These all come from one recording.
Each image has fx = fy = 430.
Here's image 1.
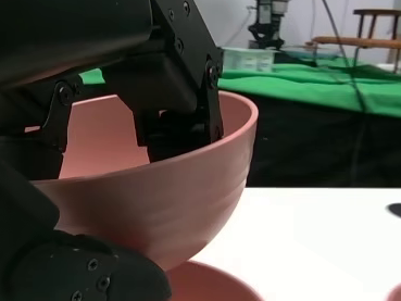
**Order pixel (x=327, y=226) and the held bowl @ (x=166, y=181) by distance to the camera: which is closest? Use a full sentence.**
Comparing how far pixel (x=327, y=226) and the held bowl @ (x=166, y=181) are from the camera, the nearer is the held bowl @ (x=166, y=181).

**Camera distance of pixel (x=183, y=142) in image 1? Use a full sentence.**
Measured from the camera, pixel (x=183, y=142) in image 1 is 15.7cm away.

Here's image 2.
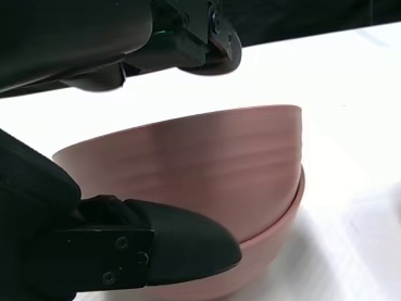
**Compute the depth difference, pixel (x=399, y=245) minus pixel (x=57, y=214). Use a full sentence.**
Behind pixel (x=57, y=214), at a greater camera distance, sits pixel (x=399, y=245), by 14.8cm.

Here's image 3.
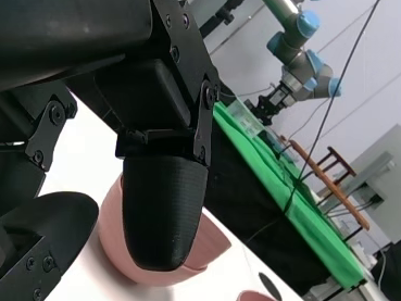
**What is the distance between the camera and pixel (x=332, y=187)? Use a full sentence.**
Measured from the camera, pixel (x=332, y=187) is 130.9cm away.

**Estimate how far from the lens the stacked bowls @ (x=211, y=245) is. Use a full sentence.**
The stacked bowls @ (x=211, y=245) sits 35.8cm from the camera.

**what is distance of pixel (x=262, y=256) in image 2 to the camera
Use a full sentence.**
The depth of pixel (x=262, y=256) in image 2 is 19.5cm.

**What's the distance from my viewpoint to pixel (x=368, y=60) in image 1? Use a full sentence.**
Pixel (x=368, y=60) in image 1 lies at roughly 145.8cm from the camera.

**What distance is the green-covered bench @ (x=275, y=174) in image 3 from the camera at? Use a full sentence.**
Along the camera's viewing axis, the green-covered bench @ (x=275, y=174) in image 3 is 117.9cm out.

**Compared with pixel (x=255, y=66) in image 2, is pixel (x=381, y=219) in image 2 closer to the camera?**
yes

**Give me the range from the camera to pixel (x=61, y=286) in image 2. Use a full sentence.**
Pixel (x=61, y=286) in image 2 appears at a camera distance of 10.0cm.

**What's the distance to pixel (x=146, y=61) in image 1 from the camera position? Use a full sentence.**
The range from the camera to pixel (x=146, y=61) in image 1 is 12.5cm.

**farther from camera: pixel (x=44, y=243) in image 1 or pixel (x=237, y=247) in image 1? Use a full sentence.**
Checking pixel (x=44, y=243) in image 1 against pixel (x=237, y=247) in image 1, the farther from the camera turns out to be pixel (x=237, y=247) in image 1.

